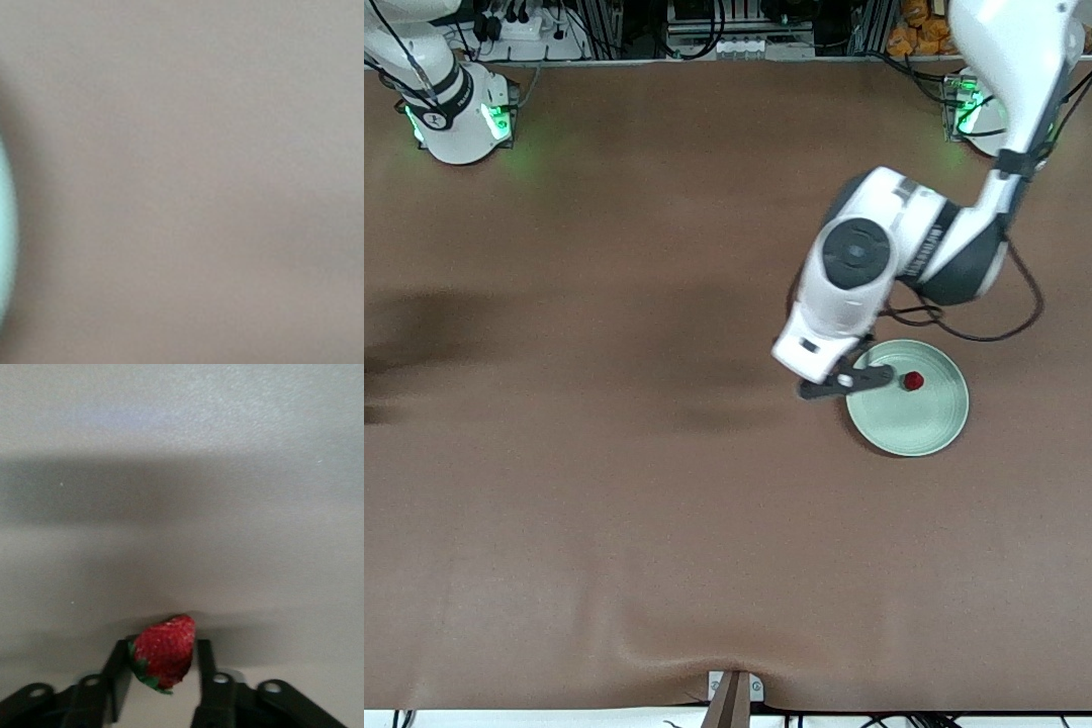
<question>Camera distance of the spot at (121, 40) (centimeters)?</question>
<answer>27.2cm.</answer>
<question>Camera distance of the spot at (49, 47) (centimeters)?</question>
<answer>27.1cm.</answer>
<question>Camera distance of the spot at (97, 250) (centimeters)?</question>
<answer>27.9cm.</answer>
<question>Camera distance of the spot at (255, 99) (centimeters)?</question>
<answer>27.5cm.</answer>
<question>Camera distance of the spot at (363, 61) (centimeters)?</question>
<answer>27.6cm.</answer>
<question>Camera distance of the spot at (133, 4) (centimeters)?</question>
<answer>27.1cm.</answer>
<question>What's the 3D distance the spot at (363, 61) to the spot at (255, 99) (centimeters)?</question>
<answer>4.3cm.</answer>
<question>The spot at (196, 242) — depth (centimeters)?</question>
<answer>28.0cm.</answer>
